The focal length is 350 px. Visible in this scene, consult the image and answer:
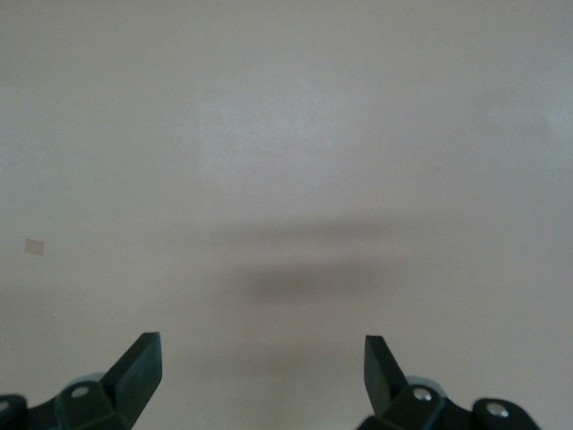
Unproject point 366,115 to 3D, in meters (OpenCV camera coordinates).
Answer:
(0.120, -0.156, 0.534)

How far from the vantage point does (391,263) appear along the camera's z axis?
0.563 meters

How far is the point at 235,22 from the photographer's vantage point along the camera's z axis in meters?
0.517

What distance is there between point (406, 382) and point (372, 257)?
1.498 feet

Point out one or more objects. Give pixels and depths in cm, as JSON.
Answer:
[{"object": "table", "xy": [262, 370], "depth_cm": 58.5}]

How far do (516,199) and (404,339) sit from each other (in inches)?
11.45

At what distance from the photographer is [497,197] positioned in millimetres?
551

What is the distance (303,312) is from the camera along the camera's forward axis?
0.572 metres

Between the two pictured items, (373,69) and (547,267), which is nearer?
(373,69)

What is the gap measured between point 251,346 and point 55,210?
0.387 metres

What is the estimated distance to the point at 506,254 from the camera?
563 mm

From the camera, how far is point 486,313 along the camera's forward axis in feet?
1.884

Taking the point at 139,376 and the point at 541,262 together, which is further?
the point at 541,262

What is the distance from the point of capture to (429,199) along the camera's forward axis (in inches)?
21.69

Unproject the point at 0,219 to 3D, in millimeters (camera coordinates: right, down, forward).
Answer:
(-463, 6, 552)

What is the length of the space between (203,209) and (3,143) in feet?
1.077

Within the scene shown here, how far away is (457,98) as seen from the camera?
0.532m

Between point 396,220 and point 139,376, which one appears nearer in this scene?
point 139,376
